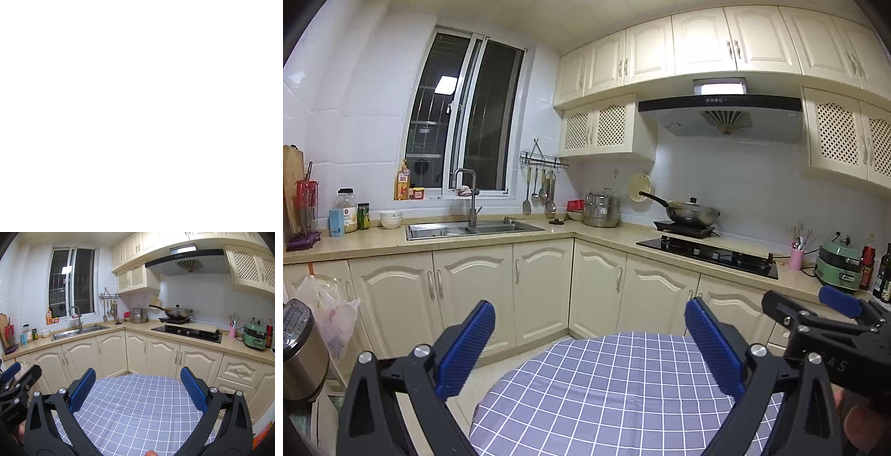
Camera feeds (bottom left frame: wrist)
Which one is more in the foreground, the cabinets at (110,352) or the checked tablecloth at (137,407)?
checked tablecloth
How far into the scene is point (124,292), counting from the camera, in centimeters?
181.0
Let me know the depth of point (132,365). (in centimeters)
152.7
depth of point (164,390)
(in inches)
16.1
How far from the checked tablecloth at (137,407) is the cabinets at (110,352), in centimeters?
110.2
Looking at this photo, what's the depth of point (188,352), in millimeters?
842
